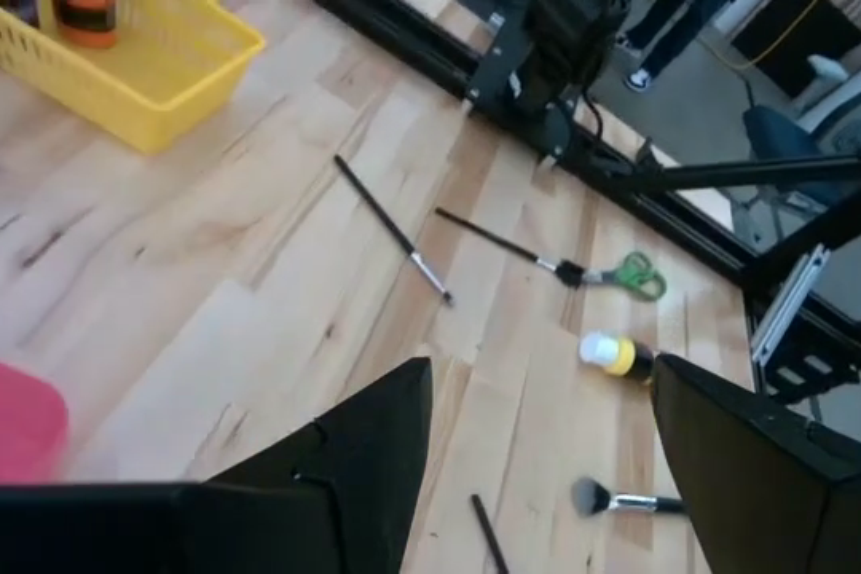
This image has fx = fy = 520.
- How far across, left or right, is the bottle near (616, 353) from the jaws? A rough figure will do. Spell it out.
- right eight centimetres
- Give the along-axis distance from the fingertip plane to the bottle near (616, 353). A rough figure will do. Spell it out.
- twenty-nine centimetres
